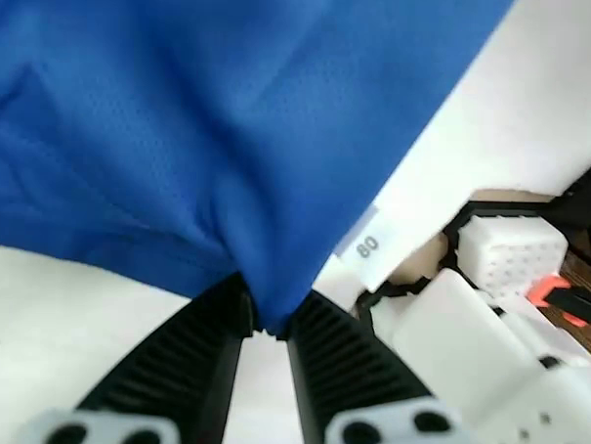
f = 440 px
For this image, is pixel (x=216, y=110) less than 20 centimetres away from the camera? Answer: yes
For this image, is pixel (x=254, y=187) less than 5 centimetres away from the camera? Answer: no
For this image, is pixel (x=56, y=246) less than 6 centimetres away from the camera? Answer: no
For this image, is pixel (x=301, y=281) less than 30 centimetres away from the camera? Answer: yes
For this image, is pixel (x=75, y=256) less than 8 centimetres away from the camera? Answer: no
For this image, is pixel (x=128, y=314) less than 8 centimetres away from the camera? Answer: no
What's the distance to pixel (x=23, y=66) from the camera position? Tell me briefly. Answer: The range from the camera to pixel (x=23, y=66) is 9.4 centimetres.
